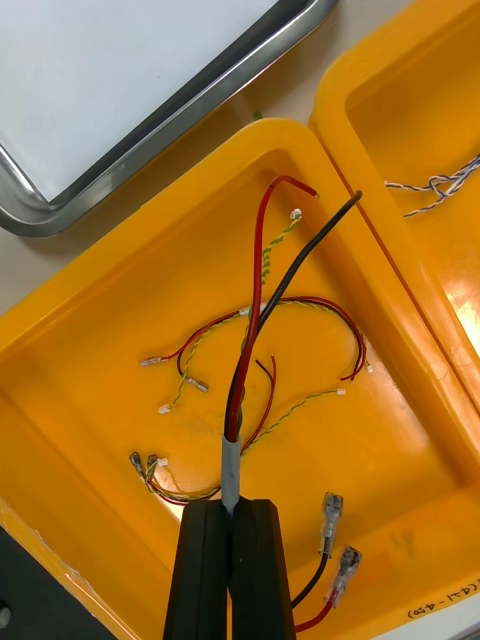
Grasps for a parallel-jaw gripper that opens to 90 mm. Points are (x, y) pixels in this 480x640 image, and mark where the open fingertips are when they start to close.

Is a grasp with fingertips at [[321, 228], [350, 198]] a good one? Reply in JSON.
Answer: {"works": false, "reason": "too_narrow"}

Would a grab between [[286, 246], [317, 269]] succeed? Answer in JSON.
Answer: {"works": false, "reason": "misses"}

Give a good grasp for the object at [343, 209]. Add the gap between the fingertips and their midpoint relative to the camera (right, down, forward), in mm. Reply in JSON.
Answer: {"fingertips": [[316, 197], [354, 232]], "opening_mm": 27, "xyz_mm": [53, -54, 202]}

